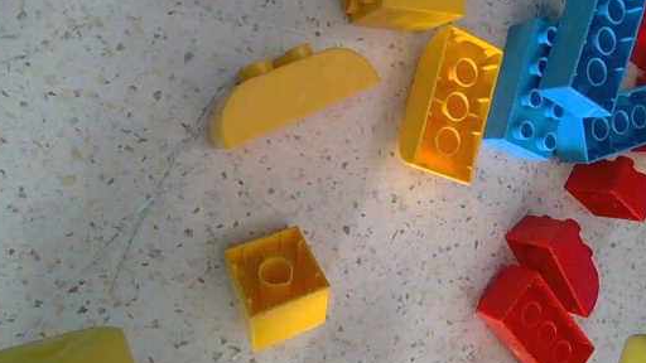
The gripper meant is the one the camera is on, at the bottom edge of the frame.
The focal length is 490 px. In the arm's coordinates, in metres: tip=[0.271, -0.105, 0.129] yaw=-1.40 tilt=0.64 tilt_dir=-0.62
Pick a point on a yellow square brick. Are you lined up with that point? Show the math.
Yellow square brick: pixel (278, 285)
Spot straight below the gripper: (242, 255)
Error right in the picture ≈ 0.009 m
Error up in the picture ≈ -0.010 m
Picture right, in the arm's axes = (cos(yaw), sin(yaw)) = (cos(-1.40), sin(-1.40)) = (0.170, -0.985)
Picture up, in the arm's axes = (-sin(yaw), cos(yaw)) = (0.985, 0.170)
Move = error right * picture right + error up * picture up = 0.009 * (0.170, -0.985) + (-0.010) * (0.985, 0.170) = (-0.008, -0.011) m
New position = tip + move = (0.271, -0.105) + (-0.008, -0.011) = (0.263, -0.116) m
Distance to move = sqrt((-0.008)^2 + (-0.011)^2) = 0.014 m
Lined up (within 0.02 m)? 0.014 < 0.02, so yes
